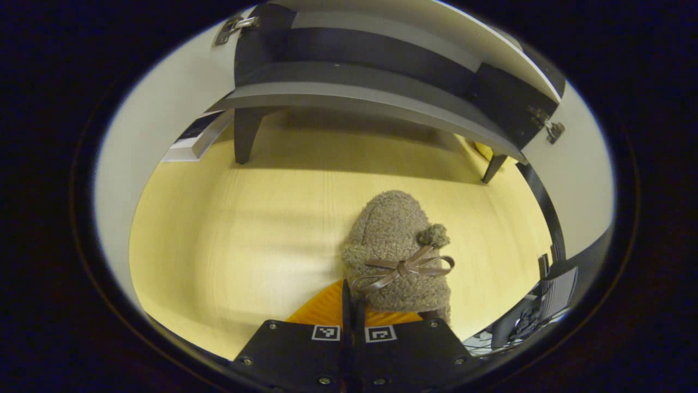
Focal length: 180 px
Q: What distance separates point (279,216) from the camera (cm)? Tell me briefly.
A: The camera is 16.6 centimetres from point (279,216).
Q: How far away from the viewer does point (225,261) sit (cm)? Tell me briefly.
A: Depth: 12.8 centimetres.
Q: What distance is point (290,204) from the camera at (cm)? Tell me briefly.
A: The depth is 17.5 centimetres.
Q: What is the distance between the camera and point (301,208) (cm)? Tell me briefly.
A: 17.5 centimetres from the camera.
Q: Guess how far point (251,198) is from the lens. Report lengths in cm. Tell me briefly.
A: 17.1 centimetres.
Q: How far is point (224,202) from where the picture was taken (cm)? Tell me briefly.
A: Its depth is about 16.1 centimetres.
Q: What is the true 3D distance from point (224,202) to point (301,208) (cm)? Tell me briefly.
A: 9.3 centimetres or so.
